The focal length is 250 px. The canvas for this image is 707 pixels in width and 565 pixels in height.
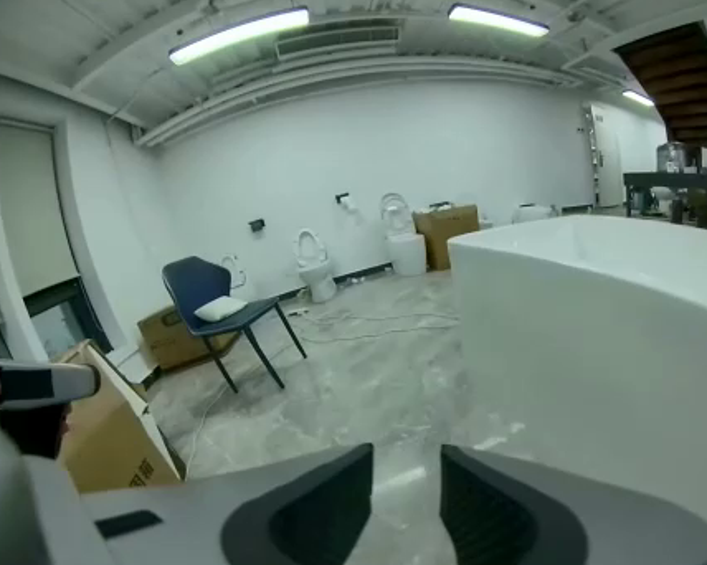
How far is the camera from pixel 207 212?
10.757 ft

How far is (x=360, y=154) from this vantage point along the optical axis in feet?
10.796

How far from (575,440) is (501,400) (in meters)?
0.336

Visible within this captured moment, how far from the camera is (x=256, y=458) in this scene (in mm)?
860

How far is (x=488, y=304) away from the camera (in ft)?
2.171

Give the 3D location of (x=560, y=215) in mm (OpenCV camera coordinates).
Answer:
(3565, -1340, 3506)

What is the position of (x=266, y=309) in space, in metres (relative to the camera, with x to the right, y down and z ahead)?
(-0.501, 0.147, 1.436)

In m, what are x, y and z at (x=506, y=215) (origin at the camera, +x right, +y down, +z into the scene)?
(2.381, -1.153, 3.533)

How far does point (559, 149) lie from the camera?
130.98 inches

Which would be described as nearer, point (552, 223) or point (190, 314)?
point (552, 223)

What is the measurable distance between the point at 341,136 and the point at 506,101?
2672 mm

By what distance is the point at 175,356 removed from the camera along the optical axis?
2.104 metres

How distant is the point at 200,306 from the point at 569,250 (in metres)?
1.935

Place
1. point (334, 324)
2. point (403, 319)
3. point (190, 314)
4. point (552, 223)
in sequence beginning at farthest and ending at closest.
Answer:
point (334, 324) > point (403, 319) > point (190, 314) > point (552, 223)

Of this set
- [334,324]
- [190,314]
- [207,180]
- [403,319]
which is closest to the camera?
[190,314]

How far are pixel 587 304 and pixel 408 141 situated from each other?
3605 mm

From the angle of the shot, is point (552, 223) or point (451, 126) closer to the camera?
point (552, 223)

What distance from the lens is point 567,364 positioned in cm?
36.7

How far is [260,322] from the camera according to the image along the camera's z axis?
2.812 meters

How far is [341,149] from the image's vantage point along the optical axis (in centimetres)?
326.8

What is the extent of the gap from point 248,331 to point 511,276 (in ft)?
3.997

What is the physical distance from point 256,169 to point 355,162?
129.8 centimetres
